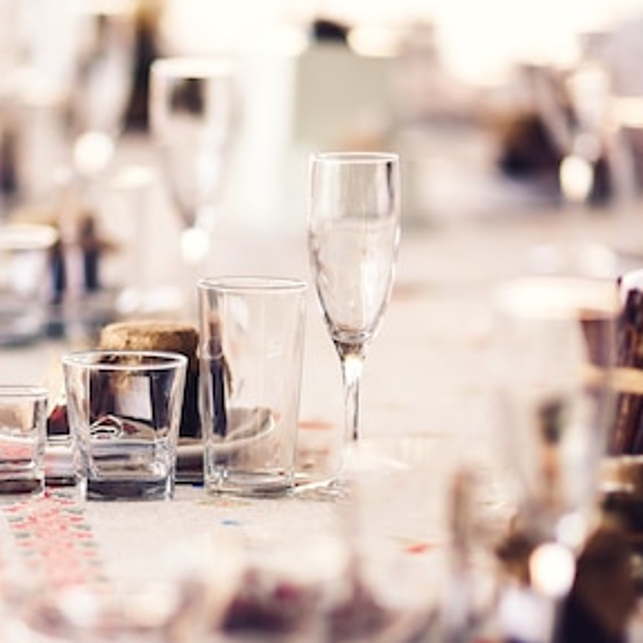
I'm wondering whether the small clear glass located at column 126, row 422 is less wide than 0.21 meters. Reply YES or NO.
YES
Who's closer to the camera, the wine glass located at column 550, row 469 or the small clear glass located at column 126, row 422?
the wine glass
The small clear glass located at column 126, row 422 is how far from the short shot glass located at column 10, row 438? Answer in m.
about 0.07 meters
